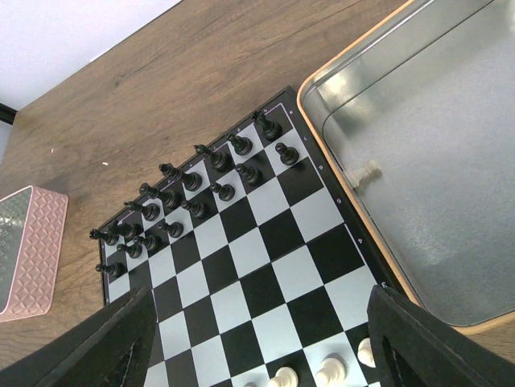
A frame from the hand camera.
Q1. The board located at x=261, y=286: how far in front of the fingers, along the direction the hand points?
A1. ~11.7 cm

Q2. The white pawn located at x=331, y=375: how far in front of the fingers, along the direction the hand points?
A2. ~5.2 cm

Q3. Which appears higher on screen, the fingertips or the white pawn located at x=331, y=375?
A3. the fingertips

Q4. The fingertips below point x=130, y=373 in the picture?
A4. no

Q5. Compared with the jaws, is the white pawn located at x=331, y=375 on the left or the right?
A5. right

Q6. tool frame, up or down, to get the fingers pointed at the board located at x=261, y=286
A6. down

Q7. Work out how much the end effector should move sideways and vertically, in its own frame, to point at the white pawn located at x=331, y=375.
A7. 4.3 cm to the right, then 10.7 cm down

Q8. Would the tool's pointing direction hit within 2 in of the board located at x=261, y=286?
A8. no

